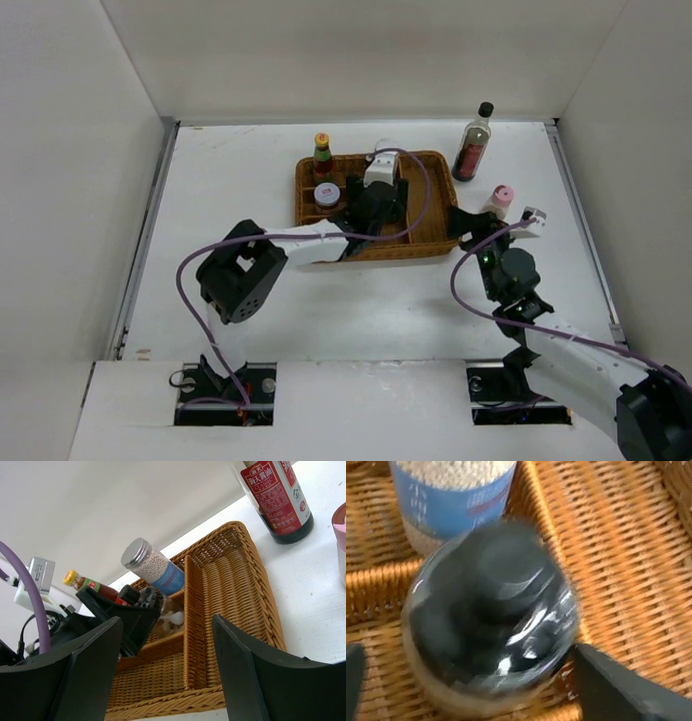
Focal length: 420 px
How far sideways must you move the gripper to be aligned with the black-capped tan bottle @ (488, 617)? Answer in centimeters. About 0.7 centimeters right, I think.
